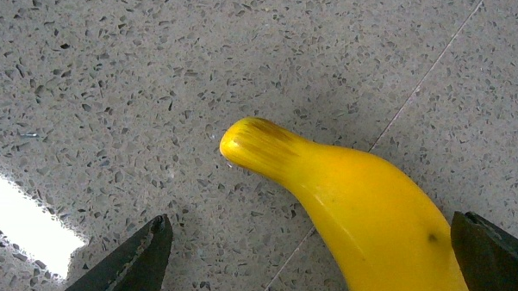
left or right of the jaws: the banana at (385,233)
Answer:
right
